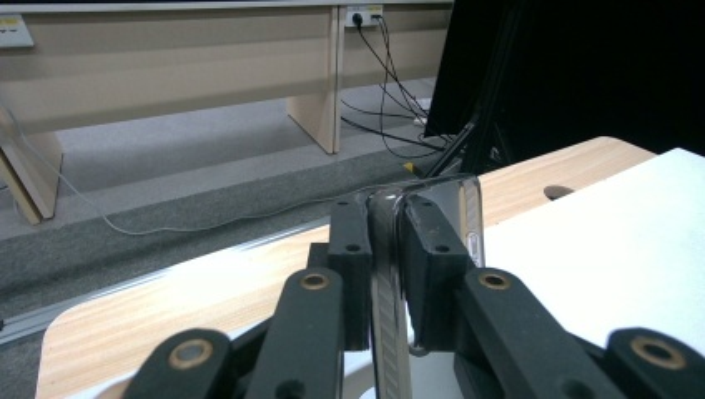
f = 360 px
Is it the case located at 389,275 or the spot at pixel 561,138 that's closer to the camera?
case located at 389,275
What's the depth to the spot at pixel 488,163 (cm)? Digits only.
156.8
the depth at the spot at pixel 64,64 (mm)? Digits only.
1122
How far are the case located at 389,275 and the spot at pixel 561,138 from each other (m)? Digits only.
1.380
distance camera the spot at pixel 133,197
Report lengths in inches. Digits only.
58.8
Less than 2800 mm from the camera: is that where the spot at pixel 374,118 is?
yes
